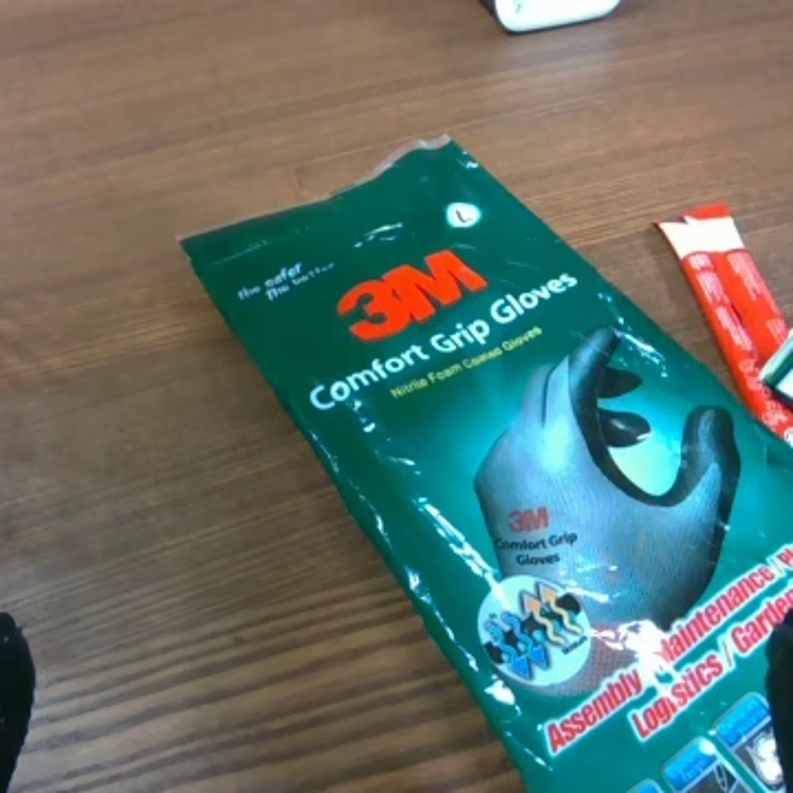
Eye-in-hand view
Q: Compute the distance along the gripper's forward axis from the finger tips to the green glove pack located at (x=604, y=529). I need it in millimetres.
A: About 106 mm.
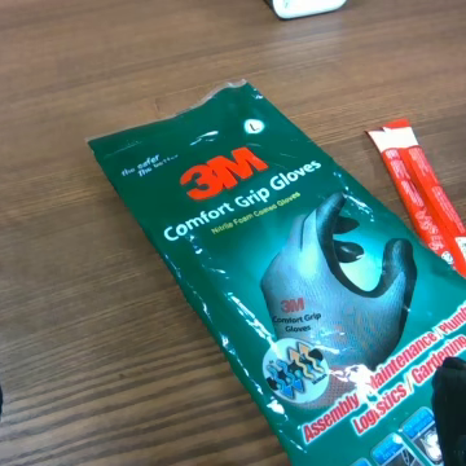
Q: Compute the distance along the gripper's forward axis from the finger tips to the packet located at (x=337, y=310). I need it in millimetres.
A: About 107 mm.
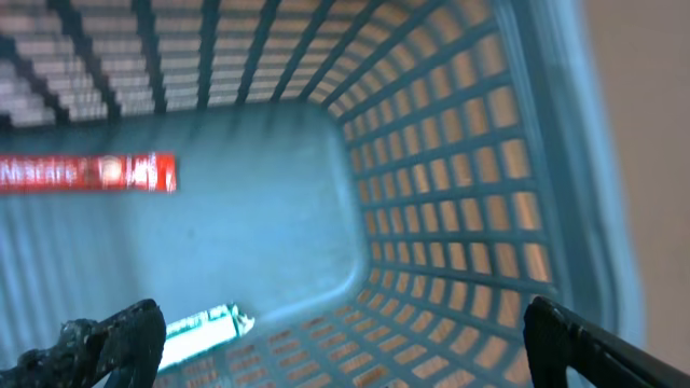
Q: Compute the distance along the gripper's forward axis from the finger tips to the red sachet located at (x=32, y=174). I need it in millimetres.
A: About 184 mm.
